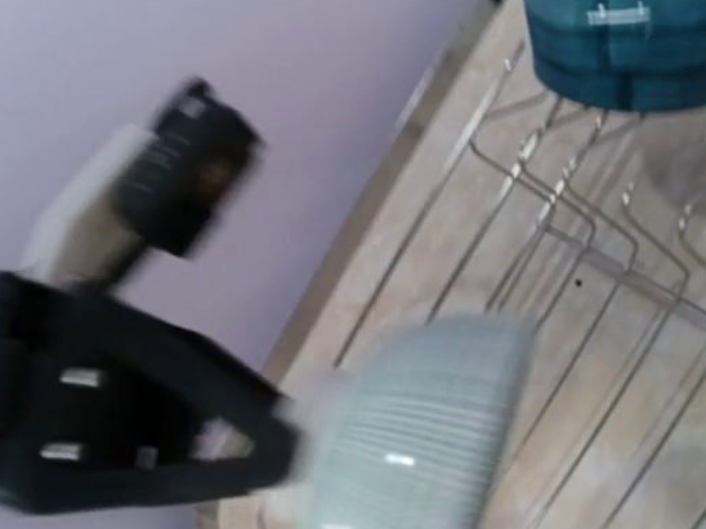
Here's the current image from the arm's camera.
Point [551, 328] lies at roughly 34.7 cm from the camera.
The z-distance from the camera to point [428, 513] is 14.1 cm.
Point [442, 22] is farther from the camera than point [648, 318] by 31.6 cm.
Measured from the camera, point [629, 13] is 22.6 cm away.
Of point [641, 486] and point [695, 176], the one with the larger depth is point [695, 176].
